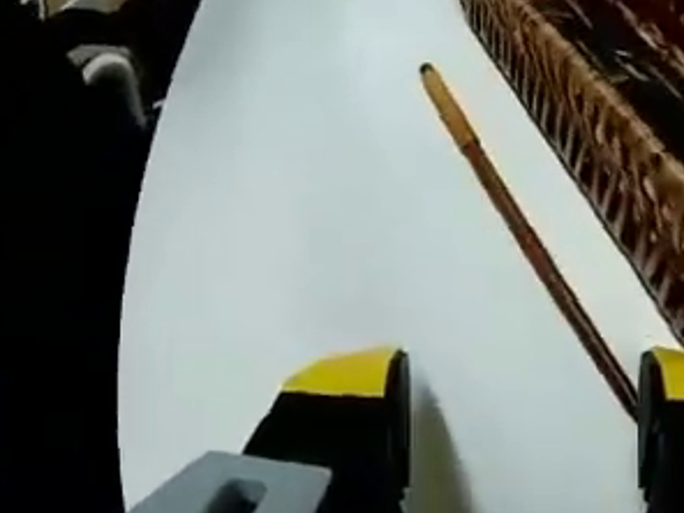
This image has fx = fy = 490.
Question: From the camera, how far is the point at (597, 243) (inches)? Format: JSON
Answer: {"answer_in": 5.9}

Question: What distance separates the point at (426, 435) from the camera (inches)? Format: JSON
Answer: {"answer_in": 5.4}

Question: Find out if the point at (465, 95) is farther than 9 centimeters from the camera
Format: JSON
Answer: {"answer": true}

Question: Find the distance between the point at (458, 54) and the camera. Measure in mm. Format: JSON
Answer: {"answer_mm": 234}

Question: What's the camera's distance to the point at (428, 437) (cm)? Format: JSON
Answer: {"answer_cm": 13.6}

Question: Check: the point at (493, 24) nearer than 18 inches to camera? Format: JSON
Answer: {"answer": true}

